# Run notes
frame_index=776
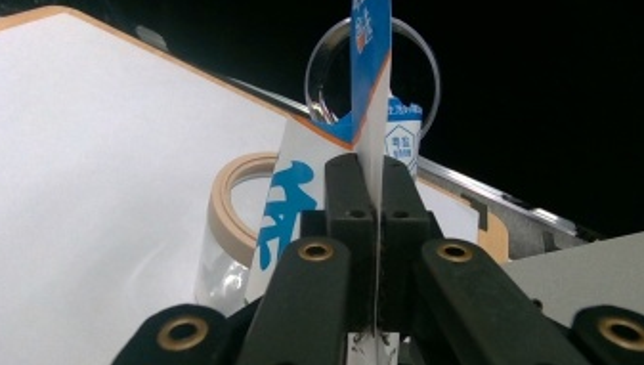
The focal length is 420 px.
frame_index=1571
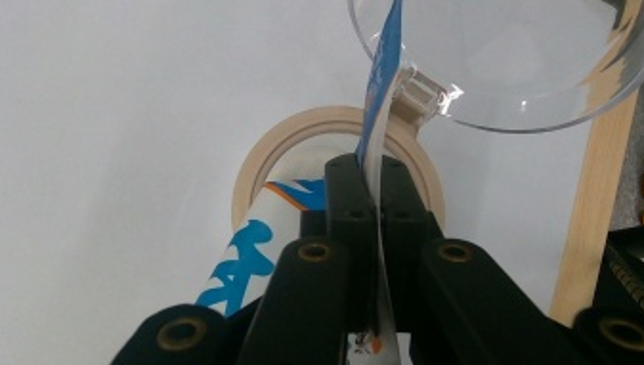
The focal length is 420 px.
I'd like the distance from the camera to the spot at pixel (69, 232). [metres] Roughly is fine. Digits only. 0.2
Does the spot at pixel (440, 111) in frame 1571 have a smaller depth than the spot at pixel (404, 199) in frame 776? No.
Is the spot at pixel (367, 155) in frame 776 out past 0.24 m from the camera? No.
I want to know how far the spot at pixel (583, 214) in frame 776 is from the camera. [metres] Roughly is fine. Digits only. 1.4
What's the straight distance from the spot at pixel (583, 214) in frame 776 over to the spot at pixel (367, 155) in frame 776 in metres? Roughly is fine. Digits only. 1.6
